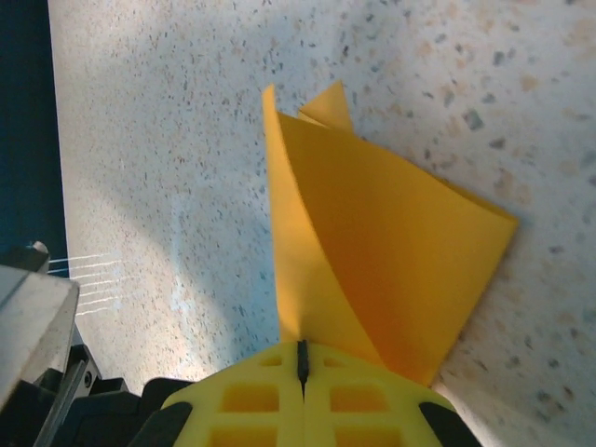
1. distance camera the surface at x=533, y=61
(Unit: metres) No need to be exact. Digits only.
0.07
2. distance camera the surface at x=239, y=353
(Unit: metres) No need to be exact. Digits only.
0.17
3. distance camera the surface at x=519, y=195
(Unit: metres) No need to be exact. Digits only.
0.07
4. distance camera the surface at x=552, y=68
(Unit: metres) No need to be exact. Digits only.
0.07
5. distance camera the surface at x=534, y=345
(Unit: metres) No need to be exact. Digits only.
0.07
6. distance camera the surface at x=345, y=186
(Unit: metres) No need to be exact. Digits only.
0.09
